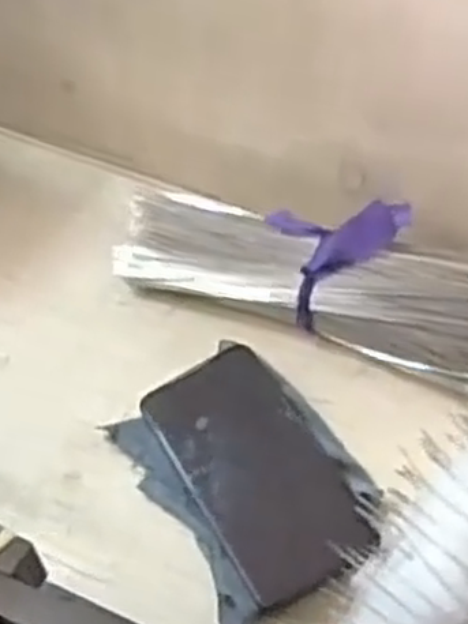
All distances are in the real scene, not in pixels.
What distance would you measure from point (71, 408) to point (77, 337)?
6.3cm

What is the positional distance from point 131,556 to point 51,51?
385mm

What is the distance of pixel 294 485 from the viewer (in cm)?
53.5

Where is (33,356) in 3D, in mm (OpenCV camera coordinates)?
(-132, 30, 652)

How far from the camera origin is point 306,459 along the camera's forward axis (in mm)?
540

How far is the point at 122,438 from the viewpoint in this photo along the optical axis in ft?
1.927

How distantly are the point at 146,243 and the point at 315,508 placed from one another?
0.724 ft

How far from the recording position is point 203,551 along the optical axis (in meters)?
0.534

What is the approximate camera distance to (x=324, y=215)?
25.42 inches

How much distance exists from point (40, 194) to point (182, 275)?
5.87 inches

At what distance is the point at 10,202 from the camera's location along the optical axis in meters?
0.734

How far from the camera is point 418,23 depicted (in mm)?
572

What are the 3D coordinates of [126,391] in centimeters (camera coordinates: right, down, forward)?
(-6.7, 5.0, 61.0)

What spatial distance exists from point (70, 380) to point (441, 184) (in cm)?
26.4

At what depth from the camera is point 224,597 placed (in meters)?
0.509

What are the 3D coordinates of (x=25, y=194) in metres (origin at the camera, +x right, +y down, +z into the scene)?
(-0.151, -0.083, 0.736)

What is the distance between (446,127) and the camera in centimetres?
60.5
